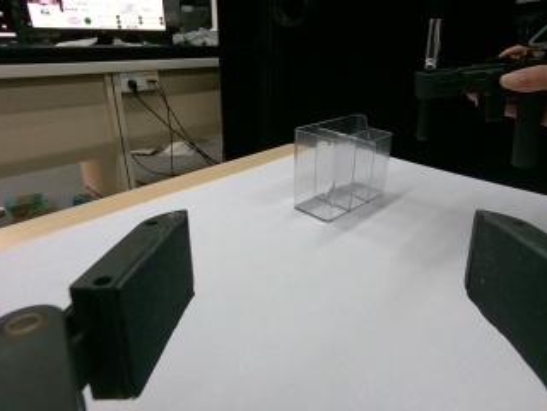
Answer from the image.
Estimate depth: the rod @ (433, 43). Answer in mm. It's 351 mm away.
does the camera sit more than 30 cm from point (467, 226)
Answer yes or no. Yes
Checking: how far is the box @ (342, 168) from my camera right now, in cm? I'd say 42.2 cm.
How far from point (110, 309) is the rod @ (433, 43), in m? ~0.383 m
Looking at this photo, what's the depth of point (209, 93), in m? Somewhere near 1.829 m.
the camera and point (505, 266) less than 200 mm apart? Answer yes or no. Yes
